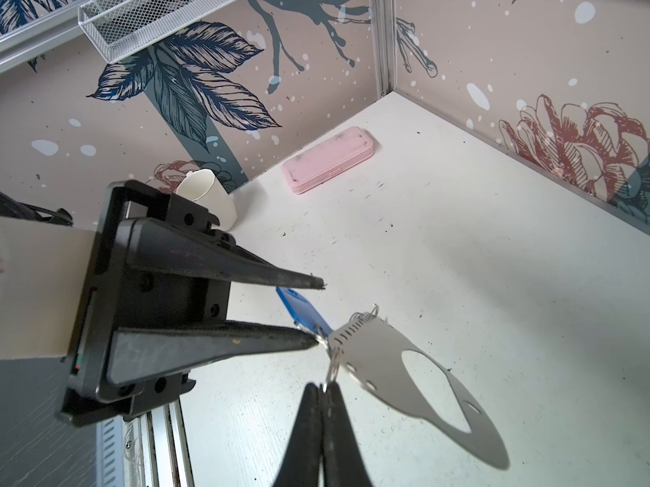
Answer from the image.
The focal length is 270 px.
the spot at [105, 35] observed depth (centimetres) ... 40.0
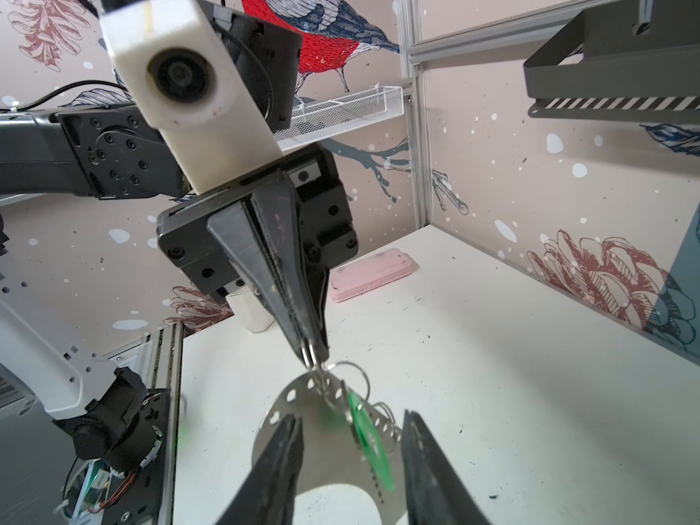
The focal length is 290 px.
the spot at [380, 42] observed depth (centimetres) ... 68.3
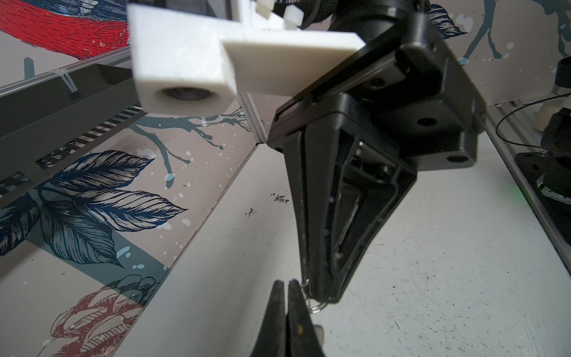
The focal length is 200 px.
the spot at [364, 153] observed depth (centimetres) ... 9.5
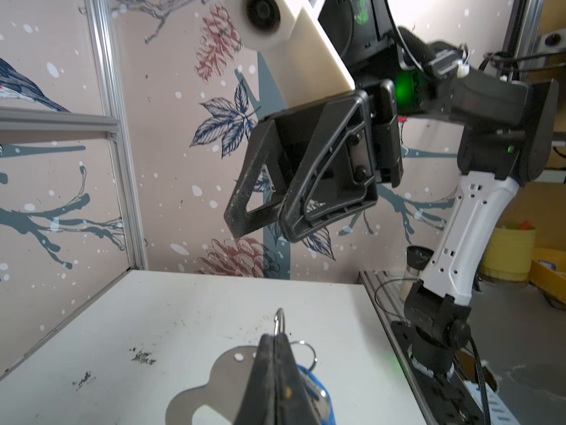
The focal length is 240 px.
the spot at [424, 180] observed depth (centimetres) ... 67.2
